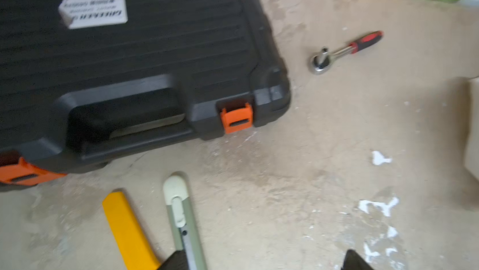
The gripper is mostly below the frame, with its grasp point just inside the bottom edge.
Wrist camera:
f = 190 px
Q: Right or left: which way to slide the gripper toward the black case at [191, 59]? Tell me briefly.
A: Left, I think.
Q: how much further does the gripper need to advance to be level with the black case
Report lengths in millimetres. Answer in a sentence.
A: It's 171 mm.
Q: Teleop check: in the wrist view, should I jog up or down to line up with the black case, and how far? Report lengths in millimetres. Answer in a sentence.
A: That's 79 mm up, gripper frame.
